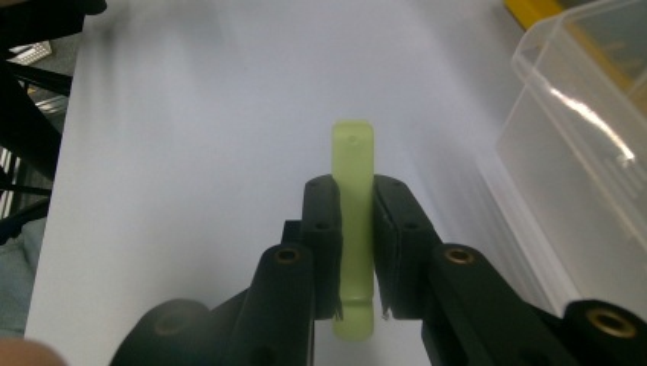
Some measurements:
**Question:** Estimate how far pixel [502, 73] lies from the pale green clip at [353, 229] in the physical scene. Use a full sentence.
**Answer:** The straight-line distance between the pale green clip at [353, 229] and pixel [502, 73] is 7.9 inches.

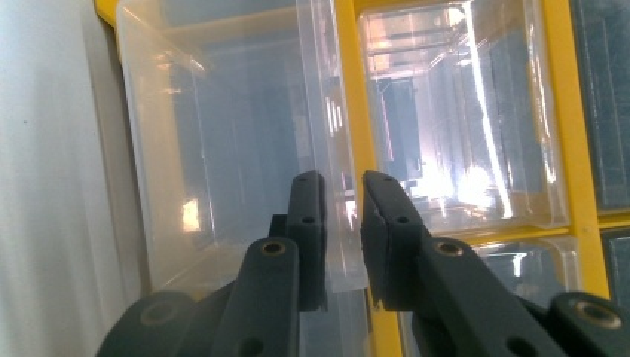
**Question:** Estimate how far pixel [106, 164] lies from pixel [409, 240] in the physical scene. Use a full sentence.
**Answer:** The straight-line distance between pixel [409, 240] and pixel [106, 164] is 5.1 inches.

